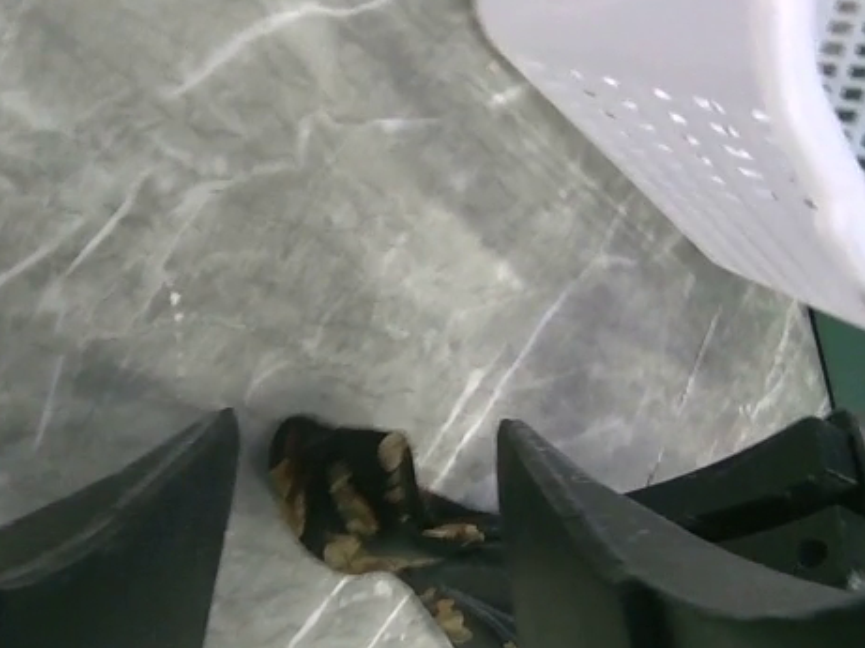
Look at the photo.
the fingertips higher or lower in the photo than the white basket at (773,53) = lower
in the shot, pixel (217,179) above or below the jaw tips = above
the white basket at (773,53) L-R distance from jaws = right 68 millimeters
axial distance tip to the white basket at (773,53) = 32 millimeters
